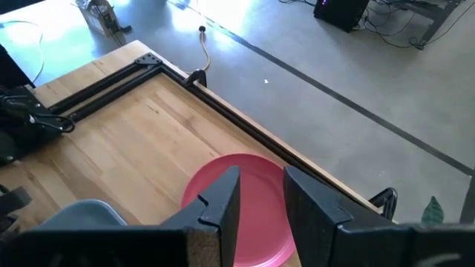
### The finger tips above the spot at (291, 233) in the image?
Yes.

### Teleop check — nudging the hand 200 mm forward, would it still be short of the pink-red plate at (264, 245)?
Yes.

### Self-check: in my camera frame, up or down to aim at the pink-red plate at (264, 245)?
Down.

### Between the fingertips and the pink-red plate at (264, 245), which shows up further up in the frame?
The fingertips.

